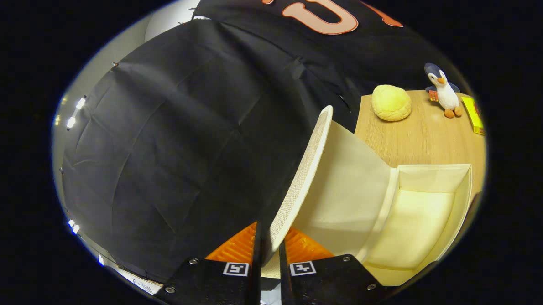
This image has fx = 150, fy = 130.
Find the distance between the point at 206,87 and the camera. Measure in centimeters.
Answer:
60.6
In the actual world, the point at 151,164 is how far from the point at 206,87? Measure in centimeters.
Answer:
47.2
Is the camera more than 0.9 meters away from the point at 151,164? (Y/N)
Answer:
N
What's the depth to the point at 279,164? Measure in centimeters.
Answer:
80.5
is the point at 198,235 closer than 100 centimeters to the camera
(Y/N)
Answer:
Y
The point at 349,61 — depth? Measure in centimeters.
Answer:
60.1
